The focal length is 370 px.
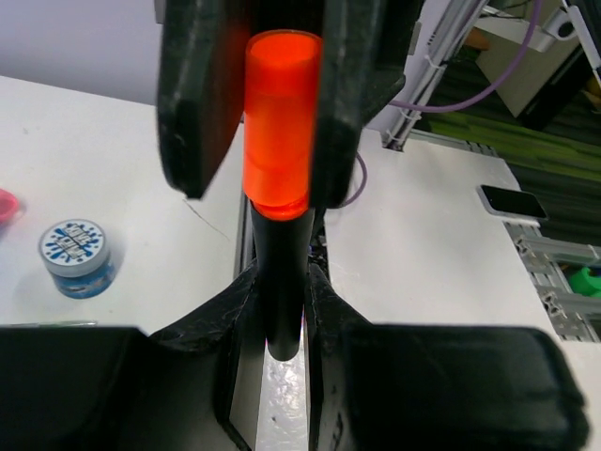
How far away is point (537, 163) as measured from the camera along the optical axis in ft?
8.311

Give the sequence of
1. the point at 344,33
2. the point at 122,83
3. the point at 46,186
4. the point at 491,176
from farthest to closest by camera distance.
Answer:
the point at 491,176 → the point at 122,83 → the point at 46,186 → the point at 344,33

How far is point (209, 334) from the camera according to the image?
7.6 centimetres

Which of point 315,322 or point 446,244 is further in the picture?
point 446,244

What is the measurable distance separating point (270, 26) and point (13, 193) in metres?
0.555

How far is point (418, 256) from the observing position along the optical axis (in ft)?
1.988

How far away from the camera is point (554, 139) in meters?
2.849

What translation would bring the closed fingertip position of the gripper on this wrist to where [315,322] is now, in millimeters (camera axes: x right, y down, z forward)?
(9, 5, -63)

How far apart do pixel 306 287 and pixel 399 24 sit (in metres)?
0.078

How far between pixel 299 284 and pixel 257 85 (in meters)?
0.061

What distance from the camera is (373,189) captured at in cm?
67.7

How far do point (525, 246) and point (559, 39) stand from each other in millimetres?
353

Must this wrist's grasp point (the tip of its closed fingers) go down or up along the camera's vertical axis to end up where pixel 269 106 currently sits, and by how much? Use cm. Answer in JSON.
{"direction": "up", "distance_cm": 3.9}

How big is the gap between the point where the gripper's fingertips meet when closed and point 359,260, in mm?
432

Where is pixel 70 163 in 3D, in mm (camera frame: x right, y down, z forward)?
(-337, -97, 537)

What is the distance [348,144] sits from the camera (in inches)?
1.67

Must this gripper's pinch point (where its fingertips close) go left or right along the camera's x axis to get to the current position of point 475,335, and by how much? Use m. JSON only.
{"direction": "right", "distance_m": 0.023}

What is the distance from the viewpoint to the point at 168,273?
0.470 meters

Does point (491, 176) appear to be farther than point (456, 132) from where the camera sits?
No

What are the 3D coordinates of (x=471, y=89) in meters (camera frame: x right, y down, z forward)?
(1.404, -1.140, 2.998)

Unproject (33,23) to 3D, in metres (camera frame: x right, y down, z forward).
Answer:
(-0.428, -0.328, 0.585)

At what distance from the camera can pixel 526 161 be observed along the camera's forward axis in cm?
251.0

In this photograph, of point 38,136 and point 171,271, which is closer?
point 171,271

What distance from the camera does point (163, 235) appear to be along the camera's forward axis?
19.80 inches

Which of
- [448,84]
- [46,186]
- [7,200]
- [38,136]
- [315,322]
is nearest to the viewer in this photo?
[315,322]

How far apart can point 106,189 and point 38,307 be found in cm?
18.8

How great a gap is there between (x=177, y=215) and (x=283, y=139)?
1.606ft
